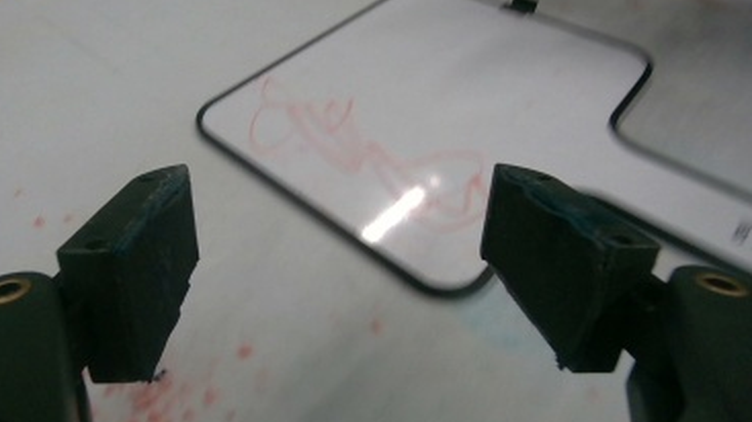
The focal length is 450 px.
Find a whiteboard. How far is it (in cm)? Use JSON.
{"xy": [451, 85], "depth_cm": 23.3}
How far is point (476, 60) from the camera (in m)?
0.247
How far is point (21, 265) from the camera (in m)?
0.174
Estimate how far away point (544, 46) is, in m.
0.254
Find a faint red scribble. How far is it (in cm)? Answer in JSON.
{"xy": [298, 125], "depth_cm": 21.6}
